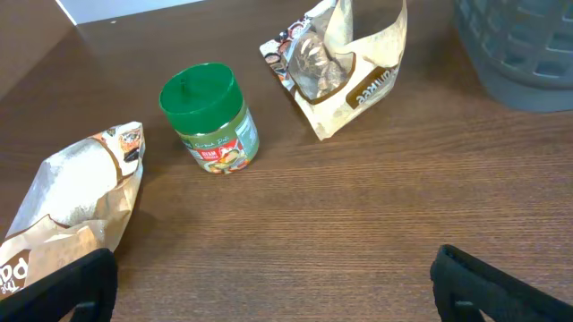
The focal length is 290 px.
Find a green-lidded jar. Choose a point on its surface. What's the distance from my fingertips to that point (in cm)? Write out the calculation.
Where the fingertips would meet: at (284, 264), depth ≈ 9.5 cm
Green-lidded jar: at (208, 117), depth ≈ 22.7 cm
Forward = object depth - fingertip depth = 22.7 - 9.5 = 13.2 cm
Right of the fingertips ≈ -6.1 cm
Down from the fingertips ≈ -6.8 cm
Straight-line distance = sqrt(forward^2 + right^2 + down^2) = sqrt(13.2^2 + (-6.1)^2 + (-6.8)^2) = 16.1 cm
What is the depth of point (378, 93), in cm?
28.3
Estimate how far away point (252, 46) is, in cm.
42.5
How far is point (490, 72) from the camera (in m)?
0.27
